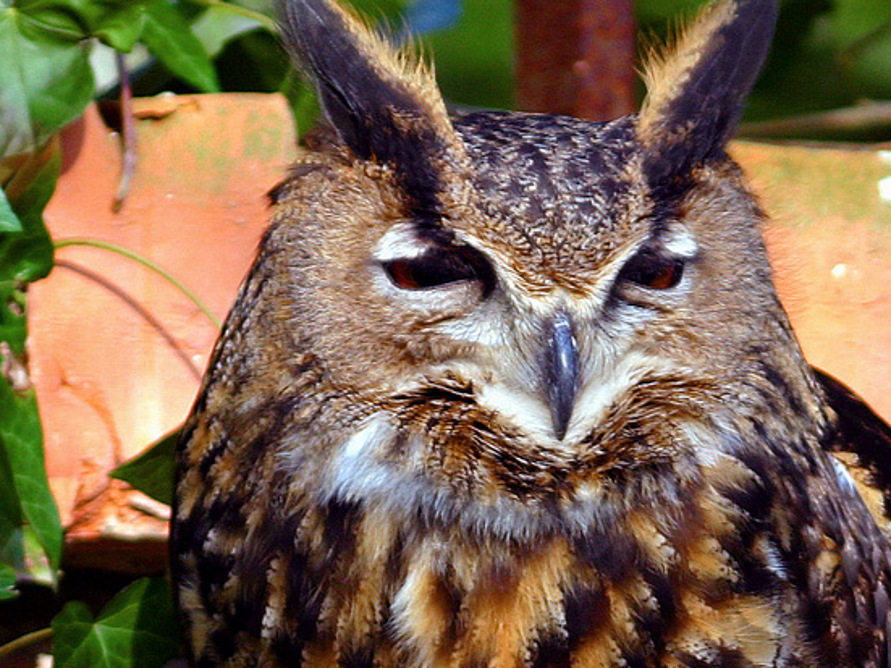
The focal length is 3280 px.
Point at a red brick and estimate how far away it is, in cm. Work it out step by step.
Position in the image: (135, 311)
Opposite edges: (71, 541), (209, 96)
Apparent size = √((209 - 71)² + (541 - 96)²) = 466 px
True size ≈ 18.7 cm
Distance = focal length × true size / apparent size = 3280 × 18.7 / 466 = 131.6 cm
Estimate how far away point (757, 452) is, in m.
1.17
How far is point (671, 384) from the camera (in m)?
1.17
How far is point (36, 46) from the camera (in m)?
1.23
